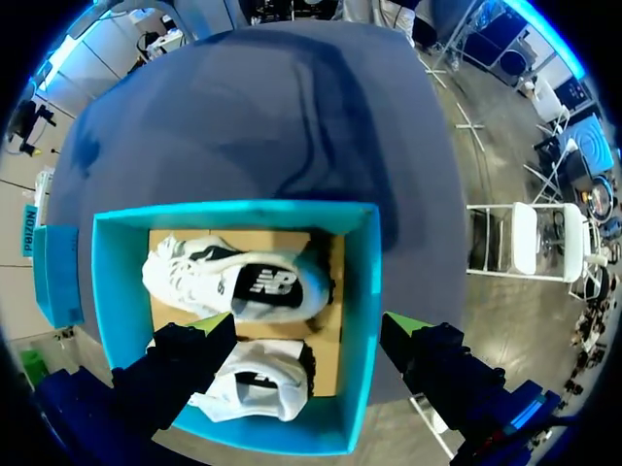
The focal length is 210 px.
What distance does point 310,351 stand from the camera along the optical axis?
0.283 meters

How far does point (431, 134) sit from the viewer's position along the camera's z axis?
317 mm

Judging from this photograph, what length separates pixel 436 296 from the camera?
0.972 feet

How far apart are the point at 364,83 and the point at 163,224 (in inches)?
17.85

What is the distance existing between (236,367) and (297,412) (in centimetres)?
9.1

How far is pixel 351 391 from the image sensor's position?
190 millimetres

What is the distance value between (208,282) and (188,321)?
0.172 m

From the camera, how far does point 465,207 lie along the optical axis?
12.14 inches

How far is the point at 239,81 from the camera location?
0.333 m

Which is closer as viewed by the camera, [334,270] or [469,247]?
[334,270]

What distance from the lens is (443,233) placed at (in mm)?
303

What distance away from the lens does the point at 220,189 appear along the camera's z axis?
0.314 m

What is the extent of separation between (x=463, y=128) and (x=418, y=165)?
60.10 inches

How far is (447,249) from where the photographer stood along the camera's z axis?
0.986ft

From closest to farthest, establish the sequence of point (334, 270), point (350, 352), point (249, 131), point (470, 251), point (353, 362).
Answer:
point (353, 362)
point (350, 352)
point (334, 270)
point (249, 131)
point (470, 251)

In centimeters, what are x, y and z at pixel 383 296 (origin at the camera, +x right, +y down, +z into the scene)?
(11.6, 9.2, 29.9)

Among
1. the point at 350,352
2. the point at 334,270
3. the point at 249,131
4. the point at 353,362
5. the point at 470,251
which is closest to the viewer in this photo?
the point at 353,362

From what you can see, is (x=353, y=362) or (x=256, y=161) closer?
(x=353, y=362)

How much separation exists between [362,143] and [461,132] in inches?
60.63

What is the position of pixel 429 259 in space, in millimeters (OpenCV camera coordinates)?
(200, 36, 300)

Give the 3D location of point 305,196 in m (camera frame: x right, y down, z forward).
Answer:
(-0.005, -0.063, 0.311)

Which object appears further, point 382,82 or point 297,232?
point 382,82

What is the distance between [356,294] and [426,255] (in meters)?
0.170
